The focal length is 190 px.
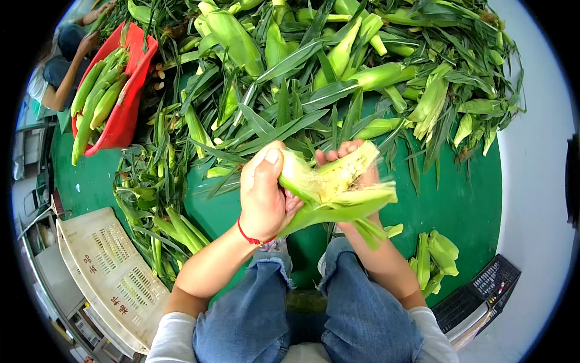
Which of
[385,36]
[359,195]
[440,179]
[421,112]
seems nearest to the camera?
[359,195]

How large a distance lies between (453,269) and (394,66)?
2.425 feet

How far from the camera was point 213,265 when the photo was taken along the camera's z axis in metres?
0.221

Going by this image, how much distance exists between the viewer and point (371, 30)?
30.0cm

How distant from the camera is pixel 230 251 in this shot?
8.39 inches

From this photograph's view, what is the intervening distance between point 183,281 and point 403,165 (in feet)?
2.025

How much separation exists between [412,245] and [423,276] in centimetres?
13.7

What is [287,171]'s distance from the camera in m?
0.169

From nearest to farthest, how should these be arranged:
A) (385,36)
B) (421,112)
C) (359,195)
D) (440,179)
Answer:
(359,195)
(385,36)
(421,112)
(440,179)

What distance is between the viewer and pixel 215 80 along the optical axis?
0.416m

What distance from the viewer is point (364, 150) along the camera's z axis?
7.60 inches

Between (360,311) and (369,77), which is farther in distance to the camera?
(369,77)

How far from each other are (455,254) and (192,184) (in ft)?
3.408

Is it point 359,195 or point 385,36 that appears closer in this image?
point 359,195

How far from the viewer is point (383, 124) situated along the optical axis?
0.444 m

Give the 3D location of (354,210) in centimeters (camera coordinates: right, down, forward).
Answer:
(6.0, 3.1, 18.6)

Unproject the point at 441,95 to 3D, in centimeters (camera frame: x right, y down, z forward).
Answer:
(39.0, -23.2, 34.6)

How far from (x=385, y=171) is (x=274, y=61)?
418 millimetres

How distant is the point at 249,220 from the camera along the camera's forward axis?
0.188 metres

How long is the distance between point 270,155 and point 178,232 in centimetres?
49.9

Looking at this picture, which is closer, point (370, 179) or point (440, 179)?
point (370, 179)

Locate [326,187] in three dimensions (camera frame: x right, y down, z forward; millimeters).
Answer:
(35, 7, 214)

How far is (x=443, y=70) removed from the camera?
315 mm
